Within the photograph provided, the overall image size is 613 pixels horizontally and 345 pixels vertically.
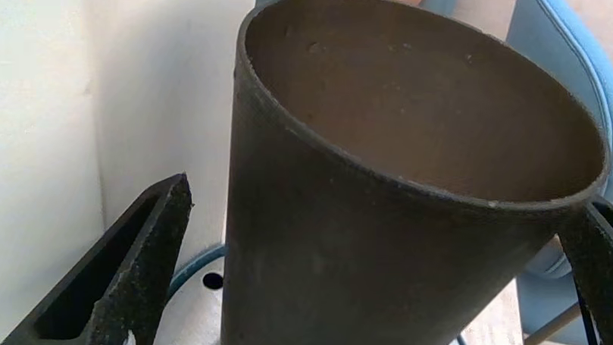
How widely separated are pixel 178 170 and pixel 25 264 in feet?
0.171

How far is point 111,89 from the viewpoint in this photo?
0.096 m

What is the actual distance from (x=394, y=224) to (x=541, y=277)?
0.737 metres

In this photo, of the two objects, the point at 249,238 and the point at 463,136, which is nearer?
the point at 249,238

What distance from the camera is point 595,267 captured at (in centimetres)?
9.8

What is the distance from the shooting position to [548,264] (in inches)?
26.71

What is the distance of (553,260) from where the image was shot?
66.5 centimetres

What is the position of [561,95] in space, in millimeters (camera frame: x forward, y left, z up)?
(113, -59, 18)

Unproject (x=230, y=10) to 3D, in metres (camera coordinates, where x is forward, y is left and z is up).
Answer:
(0.138, 0.020, 0.043)

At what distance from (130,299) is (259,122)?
0.041 metres

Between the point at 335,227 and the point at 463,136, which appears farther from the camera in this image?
the point at 463,136

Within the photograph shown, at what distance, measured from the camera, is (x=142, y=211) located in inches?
4.44

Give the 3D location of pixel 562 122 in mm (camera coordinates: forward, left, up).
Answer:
(111, -59, 11)

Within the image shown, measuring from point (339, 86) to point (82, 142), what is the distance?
0.216ft

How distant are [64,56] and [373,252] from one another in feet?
0.195

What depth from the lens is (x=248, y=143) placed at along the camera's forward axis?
9.1cm

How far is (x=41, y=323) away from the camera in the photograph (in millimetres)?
81

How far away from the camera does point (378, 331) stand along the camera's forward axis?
9.7cm

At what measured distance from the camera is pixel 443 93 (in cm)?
13.2

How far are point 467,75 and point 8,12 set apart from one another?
100 mm

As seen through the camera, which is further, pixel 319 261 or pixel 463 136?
pixel 463 136
